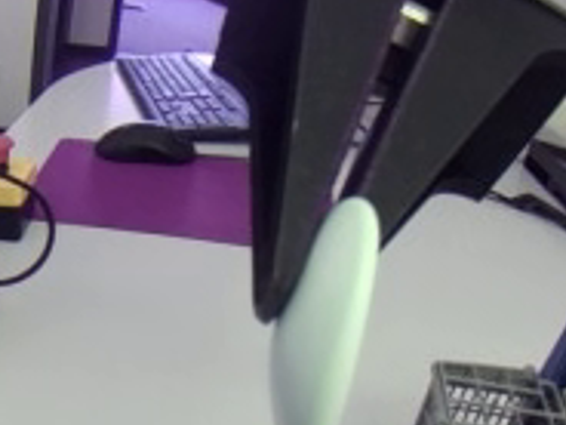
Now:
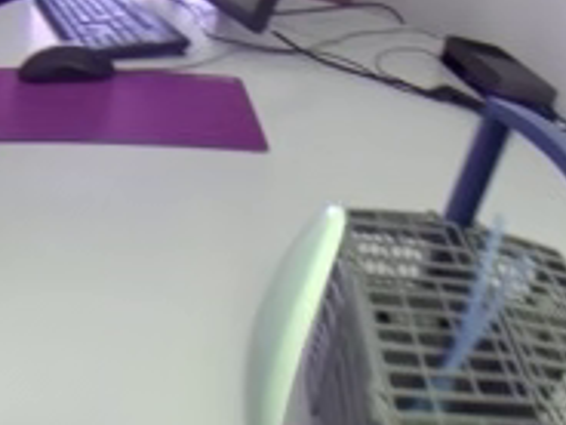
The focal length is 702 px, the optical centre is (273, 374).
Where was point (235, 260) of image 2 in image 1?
hidden
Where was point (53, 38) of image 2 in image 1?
[134, 113]
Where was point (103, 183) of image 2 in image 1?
[177, 282]
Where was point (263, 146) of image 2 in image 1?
hidden
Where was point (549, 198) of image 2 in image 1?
out of view
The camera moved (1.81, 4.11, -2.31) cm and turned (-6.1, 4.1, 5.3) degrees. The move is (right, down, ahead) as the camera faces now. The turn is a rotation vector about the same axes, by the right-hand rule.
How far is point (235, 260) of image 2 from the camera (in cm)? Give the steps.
Match in image 1: hidden, so can't triangulate
Depth ≈ 55.9 cm
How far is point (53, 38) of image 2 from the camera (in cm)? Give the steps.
Match in image 1: (134, 113)
Lens distortion: too large to triangulate
Depth ≈ 95.7 cm
